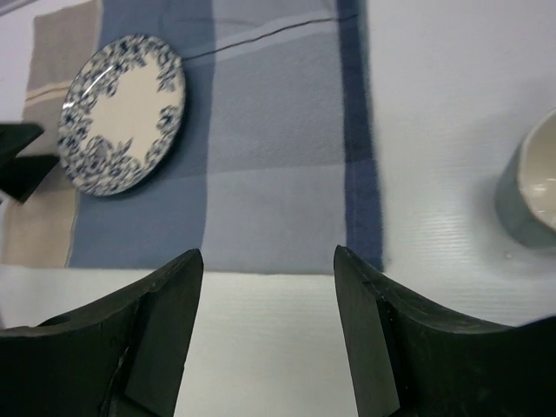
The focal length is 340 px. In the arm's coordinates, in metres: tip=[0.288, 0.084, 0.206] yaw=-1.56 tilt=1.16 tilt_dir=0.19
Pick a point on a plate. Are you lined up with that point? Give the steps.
Plate: at (122, 109)
Going straight down, the gripper lands at: (351, 277)
Offset right in the picture ≈ -0.281 m
Offset up in the picture ≈ 0.227 m
Picture right, in the arm's axes = (cos(yaw), sin(yaw)) = (cos(-1.56), sin(-1.56)) = (0.011, -1.000)
Picture up, in the arm's axes = (-sin(yaw), cos(yaw)) = (1.000, 0.011)
Move = offset right × picture right + offset up × picture up = -0.281 × (0.011, -1.000) + 0.227 × (1.000, 0.011) = (0.224, 0.283) m
New position = tip + move = (0.288, 0.084) + (0.224, 0.283) = (0.512, 0.367) m
Length of the move = √(0.224² + 0.283²) = 0.361 m
Lined up (within 0.02 m)? 0.361 ≥ 0.02, so no
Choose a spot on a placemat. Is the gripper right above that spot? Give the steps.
Placemat: at (267, 182)
Going straight down, the gripper lands at: (351, 277)
Offset right in the picture ≈ -0.078 m
Offset up in the picture ≈ 0.097 m
Picture right, in the arm's axes = (cos(yaw), sin(yaw)) = (cos(-1.56), sin(-1.56)) = (0.011, -1.000)
Picture up, in the arm's axes = (-sin(yaw), cos(yaw)) = (1.000, 0.011)
Move = offset right × picture right + offset up × picture up = -0.078 × (0.011, -1.000) + 0.097 × (1.000, 0.011) = (0.096, 0.079) m
New position = tip + move = (0.288, 0.084) + (0.096, 0.079) = (0.384, 0.163) m
Length of the move = √(0.096² + 0.079²) = 0.124 m
Lined up (within 0.02 m)? 0.124 ≥ 0.02, so no
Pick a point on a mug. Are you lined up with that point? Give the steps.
Mug: at (535, 212)
Going straight down, the gripper lands at: (351, 277)
Offset right in the picture ≈ 0.115 m
Offset up in the picture ≈ 0.021 m
Picture right, in the arm's axes = (cos(yaw), sin(yaw)) = (cos(-1.56), sin(-1.56)) = (0.011, -1.000)
Picture up, in the arm's axes = (-sin(yaw), cos(yaw)) = (1.000, 0.011)
Move = offset right × picture right + offset up × picture up = 0.115 × (0.011, -1.000) + 0.021 × (1.000, 0.011) = (0.022, -0.115) m
New position = tip + move = (0.288, 0.084) + (0.022, -0.115) = (0.310, -0.031) m
Length of the move = √(0.022² + (-0.115)²) = 0.117 m
Lined up (within 0.02 m)? 0.117 ≥ 0.02, so no
